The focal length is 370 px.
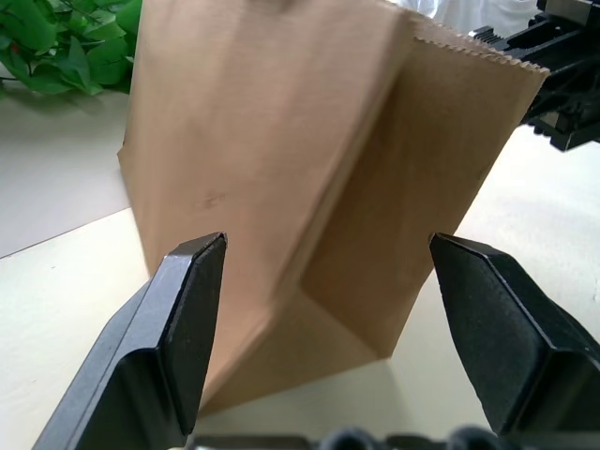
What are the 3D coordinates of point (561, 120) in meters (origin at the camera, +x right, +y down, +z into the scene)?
(0.113, -0.048, 0.156)

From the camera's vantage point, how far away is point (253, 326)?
4.38 inches

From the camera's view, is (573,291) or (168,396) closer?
(168,396)

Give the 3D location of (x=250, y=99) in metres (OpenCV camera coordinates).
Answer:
(-0.016, -0.043, 0.120)

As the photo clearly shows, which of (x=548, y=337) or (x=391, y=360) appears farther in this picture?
(x=391, y=360)

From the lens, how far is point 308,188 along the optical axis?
9.6cm

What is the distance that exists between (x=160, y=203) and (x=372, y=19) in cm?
14.5

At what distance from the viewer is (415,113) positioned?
10.9cm

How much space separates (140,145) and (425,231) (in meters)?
0.185

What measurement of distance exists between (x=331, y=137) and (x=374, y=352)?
133 mm

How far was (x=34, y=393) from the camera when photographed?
0.146 metres

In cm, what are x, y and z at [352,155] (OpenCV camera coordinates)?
(1.3, -1.9, 9.1)

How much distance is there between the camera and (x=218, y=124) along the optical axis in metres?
0.136

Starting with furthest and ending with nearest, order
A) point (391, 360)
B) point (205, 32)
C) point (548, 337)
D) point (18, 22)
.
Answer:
point (18, 22) → point (391, 360) → point (205, 32) → point (548, 337)

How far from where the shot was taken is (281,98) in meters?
0.106

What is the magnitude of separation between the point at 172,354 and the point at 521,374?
6.1 cm

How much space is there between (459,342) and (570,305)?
0.787 ft

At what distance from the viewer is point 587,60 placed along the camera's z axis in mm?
123

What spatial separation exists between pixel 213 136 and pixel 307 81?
5.3cm

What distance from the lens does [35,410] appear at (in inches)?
5.62

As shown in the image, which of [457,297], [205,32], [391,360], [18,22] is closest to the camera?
[457,297]

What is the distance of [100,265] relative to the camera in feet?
0.653
